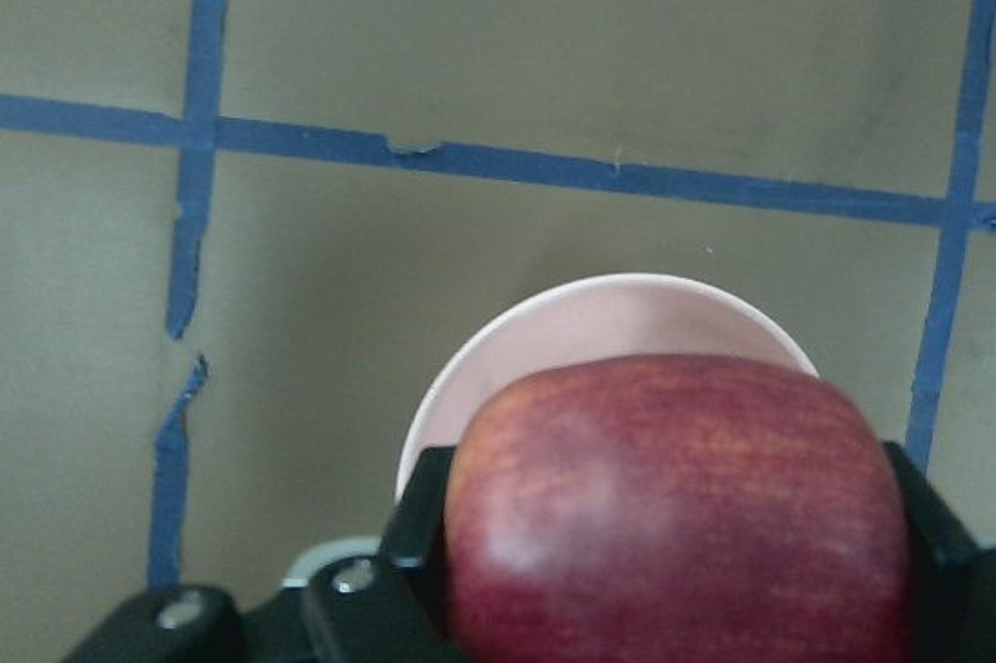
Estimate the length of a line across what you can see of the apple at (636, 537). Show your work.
Actual size ≈ 6.6 cm
Endpoints: (446, 537), (906, 537)
Apparent size = 906 − 446 = 460 px
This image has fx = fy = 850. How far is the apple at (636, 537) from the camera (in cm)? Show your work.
Distance = focal length × actual size ÷ apparent size = 850 × 6.6 ÷ 460 = 12.2 cm
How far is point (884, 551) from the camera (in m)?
0.12
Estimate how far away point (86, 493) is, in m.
0.26
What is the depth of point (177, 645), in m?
0.10
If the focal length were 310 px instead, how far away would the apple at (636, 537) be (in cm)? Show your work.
Distance = focal length × actual size ÷ apparent size = 310 × 6.6 ÷ 460 = 4.4 cm
